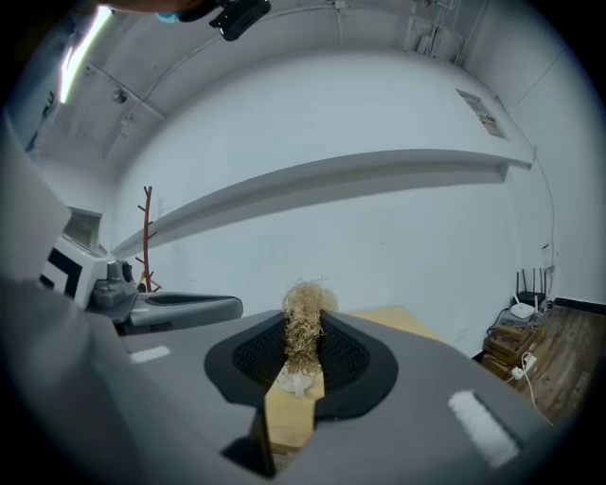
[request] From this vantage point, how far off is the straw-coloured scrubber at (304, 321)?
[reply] Close to 9.0 centimetres.
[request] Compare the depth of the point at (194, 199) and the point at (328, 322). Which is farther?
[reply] The farther one is the point at (194, 199).
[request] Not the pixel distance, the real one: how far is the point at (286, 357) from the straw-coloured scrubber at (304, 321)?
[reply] About 3.5 centimetres apart.
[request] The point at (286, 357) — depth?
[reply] About 8.9 centimetres from the camera.
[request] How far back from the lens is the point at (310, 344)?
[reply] 8.9 centimetres, roughly.
